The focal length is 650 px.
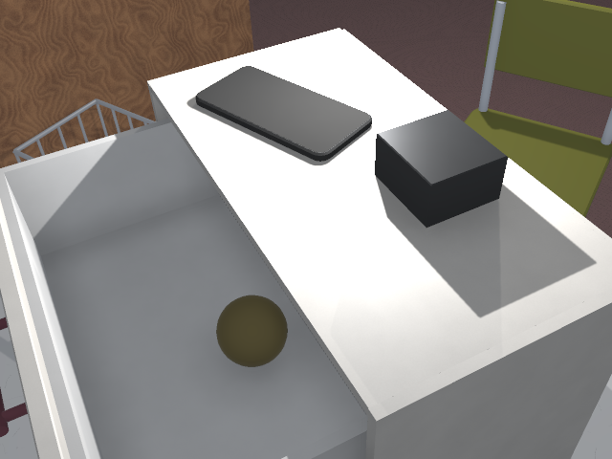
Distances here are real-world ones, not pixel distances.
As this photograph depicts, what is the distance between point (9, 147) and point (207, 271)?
940 millimetres

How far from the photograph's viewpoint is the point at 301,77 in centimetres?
59.5

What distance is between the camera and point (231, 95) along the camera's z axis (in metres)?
0.56

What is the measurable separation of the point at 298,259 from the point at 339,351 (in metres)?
0.08

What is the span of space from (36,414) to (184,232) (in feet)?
1.01

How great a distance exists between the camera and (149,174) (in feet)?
2.09

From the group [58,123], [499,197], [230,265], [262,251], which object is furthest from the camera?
[58,123]

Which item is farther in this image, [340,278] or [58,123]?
[58,123]

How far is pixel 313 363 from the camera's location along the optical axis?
53.0 cm

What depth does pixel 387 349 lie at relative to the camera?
0.37 metres

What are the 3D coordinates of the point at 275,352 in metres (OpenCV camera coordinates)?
(-0.023, 0.095, 0.507)

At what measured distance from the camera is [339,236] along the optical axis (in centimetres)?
44.1

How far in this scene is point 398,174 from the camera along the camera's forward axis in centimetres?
45.3

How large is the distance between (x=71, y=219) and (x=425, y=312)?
15.04 inches

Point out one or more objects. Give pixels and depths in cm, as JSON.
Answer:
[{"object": "box", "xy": [439, 166], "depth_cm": 43.1}, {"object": "phone", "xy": [285, 112], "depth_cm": 53.9}, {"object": "ball", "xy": [251, 331], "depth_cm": 49.3}]

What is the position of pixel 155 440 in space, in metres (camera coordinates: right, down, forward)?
(-0.112, 0.157, 0.486)

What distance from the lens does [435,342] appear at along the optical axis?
14.71 inches

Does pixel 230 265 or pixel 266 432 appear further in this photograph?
pixel 230 265
